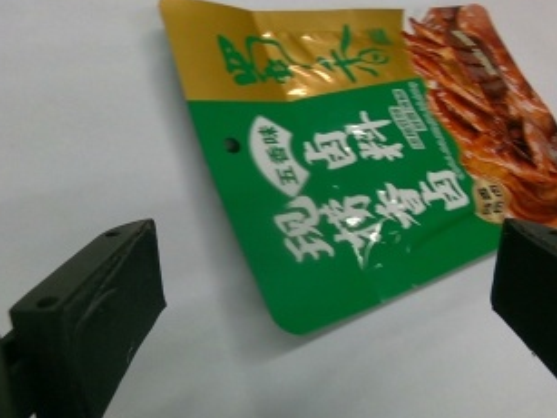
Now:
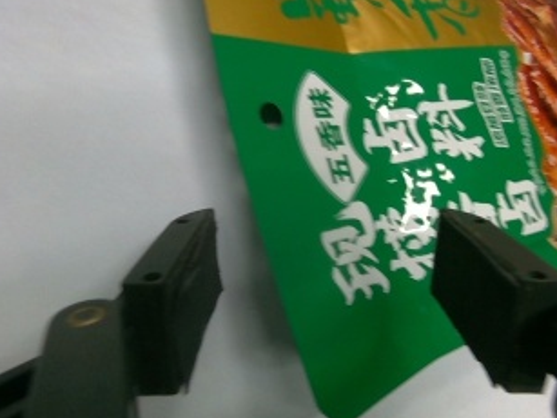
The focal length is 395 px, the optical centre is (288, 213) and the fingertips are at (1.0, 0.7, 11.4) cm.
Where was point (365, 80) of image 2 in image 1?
[302, 117]
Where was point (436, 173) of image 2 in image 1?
[365, 172]
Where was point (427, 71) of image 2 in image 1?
[350, 104]
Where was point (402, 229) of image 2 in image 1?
[343, 213]
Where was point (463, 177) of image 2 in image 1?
[388, 172]
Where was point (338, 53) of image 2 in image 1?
[279, 102]
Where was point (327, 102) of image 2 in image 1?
[273, 134]
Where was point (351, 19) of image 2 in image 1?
[288, 79]
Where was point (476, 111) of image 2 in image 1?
[394, 126]
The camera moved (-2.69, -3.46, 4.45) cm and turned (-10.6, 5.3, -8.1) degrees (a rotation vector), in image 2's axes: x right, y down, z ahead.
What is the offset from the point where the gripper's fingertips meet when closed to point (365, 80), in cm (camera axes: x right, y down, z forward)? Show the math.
Same point in image 1: (302, 117)
Lens distortion: small
Corrected for the turn = (302, 117) rotated by (10.6, -5.3, 8.1) degrees = (285, 36)
Shift in x = 285 - 365 = -80 px
Pixels from centre = 285 - 288 = -3 px
Depth = (focal length * move right - pixels from centre * move ahead) / shift = (395 * (-2.69) - (-3) * 4.45) / (-80) = (-1062.55 - (-13.35)) / (-80) = -1049.2 / (-80) = 13.1 cm
Right of the camera = (x - centre x) * depth / focal length = (365 - 288) * 13.1 / 395 = 2.6 cm
Down from the camera = (y - centre y) * depth / focal length = (80 - 213) * 13.1 / 395 = -4.4 cm
Offset = (right, down, depth) - fingertips = (2.6, -4.4, 13.1) - (1.0, 0.7, 11.4) = (1.6, -5.1, 1.7) cm
Would the fingertips close on that exact spot? no
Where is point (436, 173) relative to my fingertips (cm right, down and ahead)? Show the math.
Same point in image 1: (365, 172)
Lens distortion: small
Corrected for the turn = (365, 172) rotated by (10.6, -5.3, 8.1) degrees = (340, 106)
Shift in x = 340 - 436 = -96 px
Pixels from centre = 340 - 288 = 52 px
Depth = (focal length * move right - pixels from centre * move ahead) / shift = (395 * (-2.69) - 52 * 4.45) / (-96) = (-1062.55 - 231.4) / (-96) = -1293.95 / (-96) = 13.5 cm
Right of the camera = (x - centre x) * depth / focal length = (436 - 288) * 13.5 / 395 = 5.1 cm
Down from the camera = (y - centre y) * depth / focal length = (173 - 213) * 13.5 / 395 = -1.4 cm
Offset = (right, down, depth) - fingertips = (5.1, -1.4, 13.5) - (1.0, 0.7, 11.4) = (4.1, -2.1, 2.1) cm
Would the fingertips close on that exact spot? no
